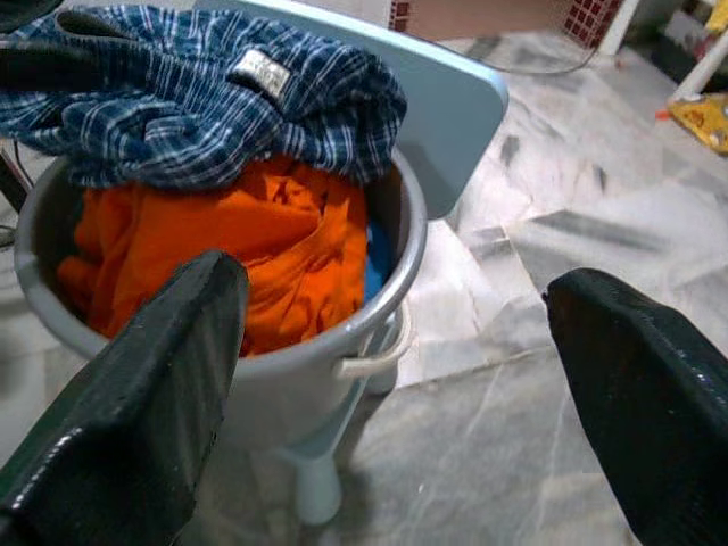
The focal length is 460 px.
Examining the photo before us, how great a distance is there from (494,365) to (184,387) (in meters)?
1.014

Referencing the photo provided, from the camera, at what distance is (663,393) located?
0.065 m

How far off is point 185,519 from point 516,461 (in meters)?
0.946

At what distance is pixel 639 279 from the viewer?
1176 millimetres

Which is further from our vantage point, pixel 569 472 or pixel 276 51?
pixel 569 472

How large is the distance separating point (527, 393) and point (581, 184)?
73.2 centimetres

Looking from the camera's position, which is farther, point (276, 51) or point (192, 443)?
point (276, 51)

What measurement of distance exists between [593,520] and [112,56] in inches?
39.44

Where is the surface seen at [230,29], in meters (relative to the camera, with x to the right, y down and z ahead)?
(-0.114, -0.210, 0.397)

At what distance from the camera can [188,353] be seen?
0.221 feet

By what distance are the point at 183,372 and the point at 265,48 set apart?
1.154 feet

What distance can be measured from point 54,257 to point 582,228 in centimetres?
125.6

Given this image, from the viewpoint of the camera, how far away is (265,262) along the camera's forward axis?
0.354 meters

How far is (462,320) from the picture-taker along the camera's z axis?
1072 mm

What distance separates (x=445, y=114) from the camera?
49.8cm

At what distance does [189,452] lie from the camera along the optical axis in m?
0.069

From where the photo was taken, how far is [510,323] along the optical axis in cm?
107.3

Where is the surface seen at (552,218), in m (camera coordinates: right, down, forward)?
(0.542, -0.143, 1.285)

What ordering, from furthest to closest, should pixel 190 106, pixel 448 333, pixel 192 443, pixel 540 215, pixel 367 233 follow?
1. pixel 540 215
2. pixel 448 333
3. pixel 367 233
4. pixel 190 106
5. pixel 192 443

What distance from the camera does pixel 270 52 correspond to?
0.357 metres

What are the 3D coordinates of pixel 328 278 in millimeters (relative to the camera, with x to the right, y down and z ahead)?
(-28, 7, 389)

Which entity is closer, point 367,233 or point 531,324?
point 367,233

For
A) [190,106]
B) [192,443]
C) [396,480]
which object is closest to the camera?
[192,443]
